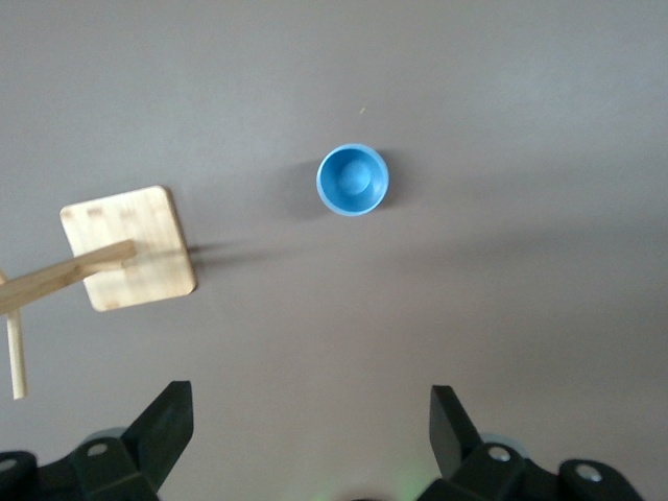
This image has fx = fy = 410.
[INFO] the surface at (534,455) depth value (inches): 25
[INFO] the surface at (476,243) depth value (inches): 22
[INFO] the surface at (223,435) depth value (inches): 26
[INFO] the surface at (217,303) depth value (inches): 24
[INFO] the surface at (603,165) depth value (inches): 21
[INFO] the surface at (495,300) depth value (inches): 23
